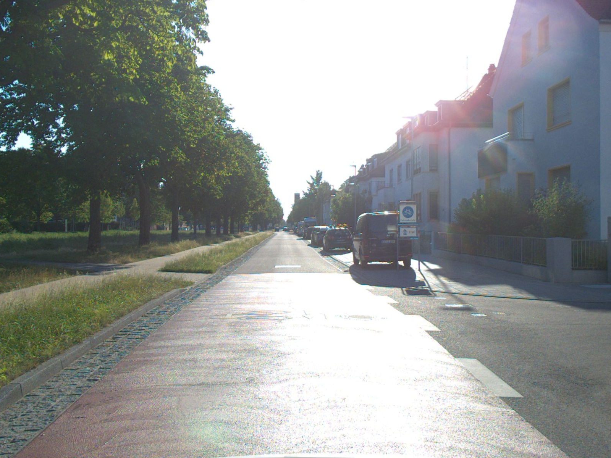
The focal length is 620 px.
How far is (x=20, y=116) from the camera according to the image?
24259 millimetres

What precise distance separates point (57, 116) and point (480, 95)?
26.6 m

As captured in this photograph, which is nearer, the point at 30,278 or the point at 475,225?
the point at 30,278

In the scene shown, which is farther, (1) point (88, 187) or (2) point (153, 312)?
(1) point (88, 187)

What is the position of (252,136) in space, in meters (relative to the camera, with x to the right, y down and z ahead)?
(-5.75, -9.54, 66.39)

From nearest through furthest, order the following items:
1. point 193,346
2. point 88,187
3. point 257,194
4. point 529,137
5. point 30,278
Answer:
point 193,346 → point 30,278 → point 529,137 → point 88,187 → point 257,194

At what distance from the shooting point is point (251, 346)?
755 centimetres

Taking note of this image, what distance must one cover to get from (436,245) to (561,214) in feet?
41.2

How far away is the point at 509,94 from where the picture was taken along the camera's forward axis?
2742 cm

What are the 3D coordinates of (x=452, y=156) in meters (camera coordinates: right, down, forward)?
(9.17, -4.34, 38.57)

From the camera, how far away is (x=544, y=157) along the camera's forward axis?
78.2 feet

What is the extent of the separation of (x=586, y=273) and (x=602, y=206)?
447cm

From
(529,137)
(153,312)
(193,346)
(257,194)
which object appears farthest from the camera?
(257,194)

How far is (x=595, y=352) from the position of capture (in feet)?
25.6

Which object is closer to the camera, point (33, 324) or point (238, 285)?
point (33, 324)

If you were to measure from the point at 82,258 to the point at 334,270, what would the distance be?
9.89 metres

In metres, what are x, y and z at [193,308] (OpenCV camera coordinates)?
(-1.95, 1.33, 10.76)

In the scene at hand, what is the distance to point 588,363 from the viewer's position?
7.19 metres

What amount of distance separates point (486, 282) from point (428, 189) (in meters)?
24.4

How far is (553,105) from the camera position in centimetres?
2337

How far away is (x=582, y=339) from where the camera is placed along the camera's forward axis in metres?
8.50

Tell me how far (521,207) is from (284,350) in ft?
52.5

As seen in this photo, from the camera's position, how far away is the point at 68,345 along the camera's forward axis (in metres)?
7.11
